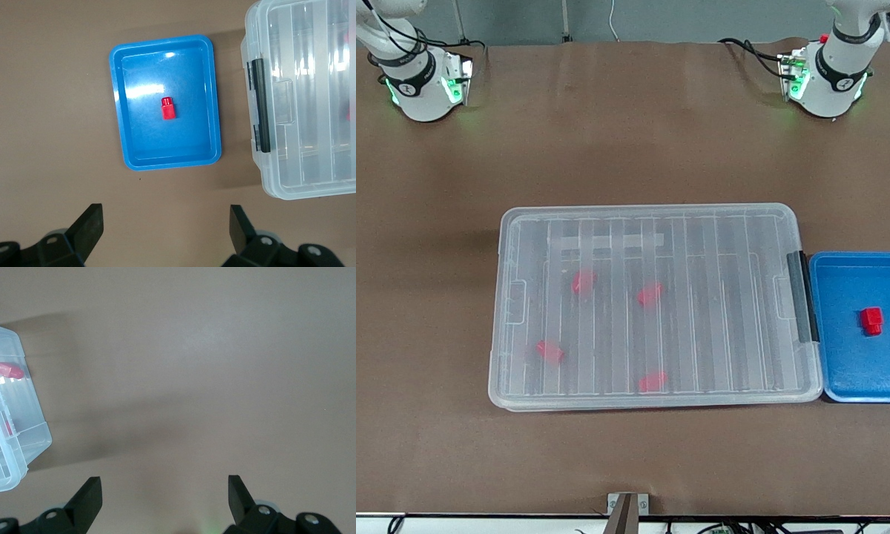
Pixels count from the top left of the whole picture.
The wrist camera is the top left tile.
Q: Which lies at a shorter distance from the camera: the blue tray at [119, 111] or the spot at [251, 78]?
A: the spot at [251, 78]
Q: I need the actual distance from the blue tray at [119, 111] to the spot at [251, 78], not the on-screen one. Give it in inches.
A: 13 inches
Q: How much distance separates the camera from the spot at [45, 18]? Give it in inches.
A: 22 inches
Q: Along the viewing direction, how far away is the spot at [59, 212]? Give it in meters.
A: 0.65 meters
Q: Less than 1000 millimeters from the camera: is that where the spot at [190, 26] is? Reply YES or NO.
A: YES
